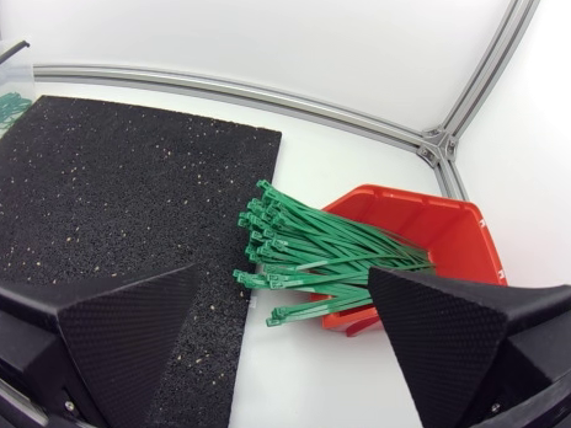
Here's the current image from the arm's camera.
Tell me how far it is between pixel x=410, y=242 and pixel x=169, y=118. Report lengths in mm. around 460 mm
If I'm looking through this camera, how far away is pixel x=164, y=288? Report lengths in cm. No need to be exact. around 8 cm
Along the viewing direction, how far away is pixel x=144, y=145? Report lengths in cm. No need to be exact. around 41 cm
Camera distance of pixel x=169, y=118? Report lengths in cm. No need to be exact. around 46 cm
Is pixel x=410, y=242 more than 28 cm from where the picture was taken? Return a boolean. true
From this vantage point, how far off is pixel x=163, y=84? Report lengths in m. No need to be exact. around 0.52 m
